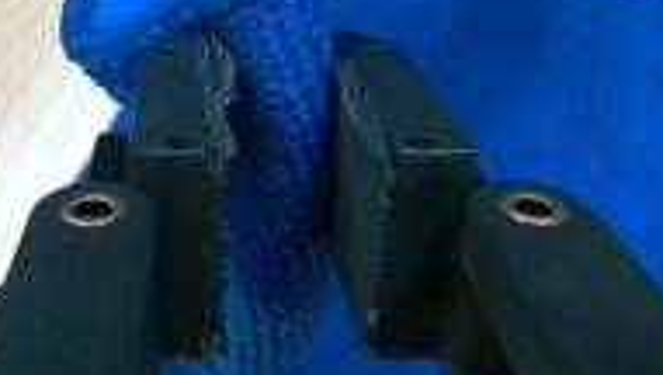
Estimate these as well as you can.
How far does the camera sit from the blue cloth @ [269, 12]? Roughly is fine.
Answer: 4 inches.
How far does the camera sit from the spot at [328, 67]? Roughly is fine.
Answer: 4 inches.
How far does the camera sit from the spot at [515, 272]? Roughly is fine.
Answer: 3 inches.
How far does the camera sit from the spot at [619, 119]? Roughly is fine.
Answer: 8 inches.
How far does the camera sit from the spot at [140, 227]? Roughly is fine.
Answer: 3 inches.
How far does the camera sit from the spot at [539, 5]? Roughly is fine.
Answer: 9 inches.
